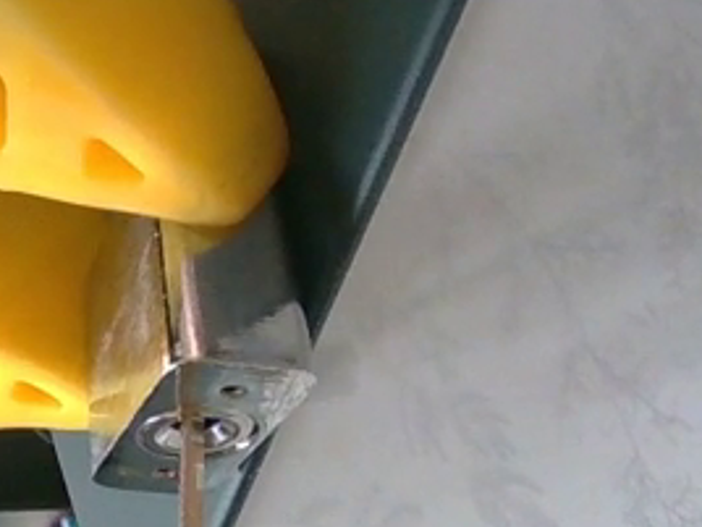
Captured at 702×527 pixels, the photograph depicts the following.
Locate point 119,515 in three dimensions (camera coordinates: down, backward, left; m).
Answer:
(0.036, -0.143, 0.033)

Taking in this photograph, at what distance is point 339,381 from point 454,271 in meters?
0.017

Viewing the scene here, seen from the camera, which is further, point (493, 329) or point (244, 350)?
point (493, 329)

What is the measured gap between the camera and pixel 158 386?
9.5 centimetres

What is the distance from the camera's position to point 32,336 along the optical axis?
0.113 metres

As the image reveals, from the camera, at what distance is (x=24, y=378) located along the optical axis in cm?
11.3

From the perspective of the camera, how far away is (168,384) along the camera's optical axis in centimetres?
9.5

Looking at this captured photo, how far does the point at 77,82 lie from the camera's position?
0.084 meters

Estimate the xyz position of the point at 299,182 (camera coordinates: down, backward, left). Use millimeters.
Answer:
(-8, -106, 5)

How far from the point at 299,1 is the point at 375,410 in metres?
0.047

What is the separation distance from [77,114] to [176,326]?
0.072 feet

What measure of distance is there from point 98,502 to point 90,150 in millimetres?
76

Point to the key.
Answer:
[187, 520]

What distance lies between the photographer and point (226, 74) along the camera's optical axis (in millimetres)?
99

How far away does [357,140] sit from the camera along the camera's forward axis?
0.098m

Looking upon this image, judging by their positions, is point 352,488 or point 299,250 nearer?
point 299,250

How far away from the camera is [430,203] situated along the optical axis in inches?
4.08
